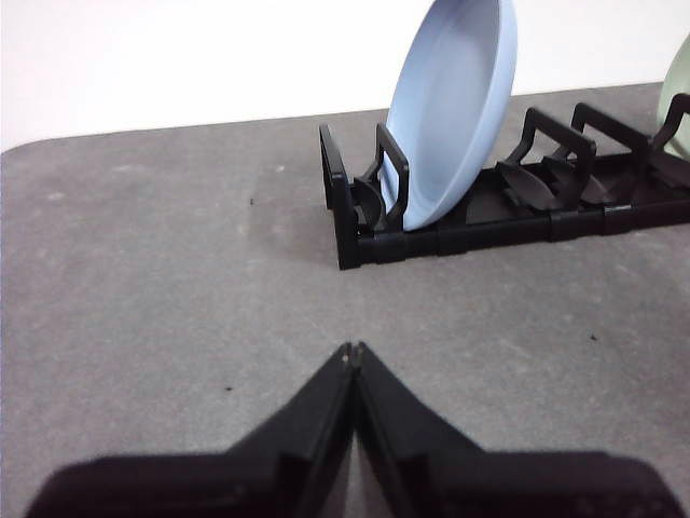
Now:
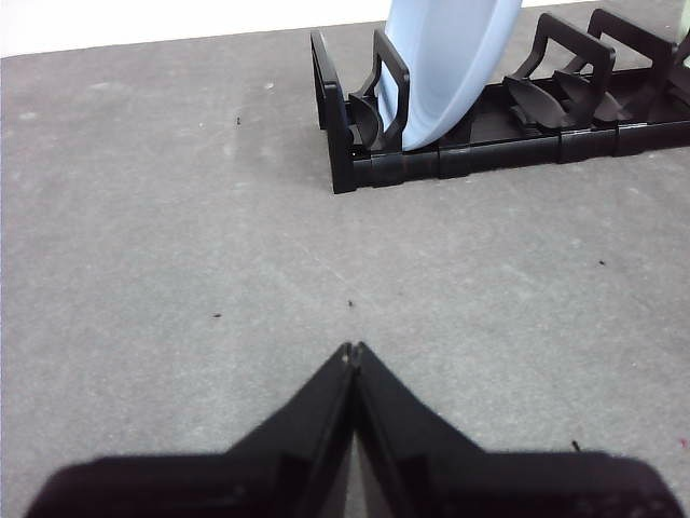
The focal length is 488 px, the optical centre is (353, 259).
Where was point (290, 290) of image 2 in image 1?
[298, 364]
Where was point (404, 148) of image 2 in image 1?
[405, 228]
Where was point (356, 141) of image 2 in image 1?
[360, 221]
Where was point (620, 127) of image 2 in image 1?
[606, 209]
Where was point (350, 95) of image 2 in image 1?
[355, 179]
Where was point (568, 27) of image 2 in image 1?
[553, 121]
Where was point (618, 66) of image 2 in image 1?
[602, 151]
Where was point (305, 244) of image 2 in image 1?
[313, 319]
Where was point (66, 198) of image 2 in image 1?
[89, 274]
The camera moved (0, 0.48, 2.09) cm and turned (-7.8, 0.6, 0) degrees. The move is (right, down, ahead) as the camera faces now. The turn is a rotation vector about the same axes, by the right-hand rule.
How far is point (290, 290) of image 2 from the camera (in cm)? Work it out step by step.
Same point in image 1: (298, 364)
Lens distortion: small
Without the rotation = (298, 364) rotated by (7.8, -0.6, 0) degrees = (294, 296)
Parallax in y = 296 - 290 = 6 px, too small to triangulate
Depth ~ 27.9 cm
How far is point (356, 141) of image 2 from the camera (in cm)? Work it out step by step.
Same point in image 1: (360, 221)
Lens distortion: small
Without the rotation = (360, 221) rotated by (7.8, -0.6, 0) degrees = (355, 153)
Parallax in y = 153 - 141 = 12 px
Pixels from centre = 153 - 259 = -106 px
Depth = (focal length * move down - pixels from centre * move ahead) / parallax = (488 * 0.48 - (-106) * 2.09) / 12 = (234.24 - (-221.54)) / 12 = 455.78 / 12 = 38.0 cm
